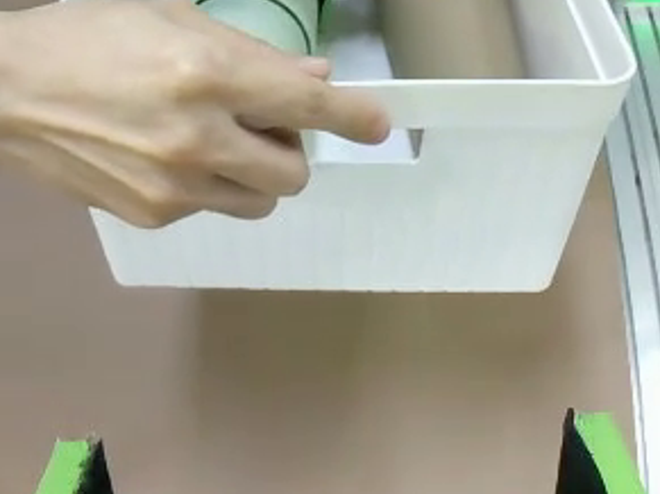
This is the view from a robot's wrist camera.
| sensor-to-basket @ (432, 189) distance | 36.8 centimeters |
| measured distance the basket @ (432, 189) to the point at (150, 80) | 15.1 centimeters |
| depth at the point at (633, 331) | 74.0 centimeters |
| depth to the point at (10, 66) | 27.0 centimeters |
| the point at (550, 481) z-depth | 55.2 centimeters |
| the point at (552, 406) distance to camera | 57.5 centimeters |
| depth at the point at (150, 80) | 26.5 centimeters |
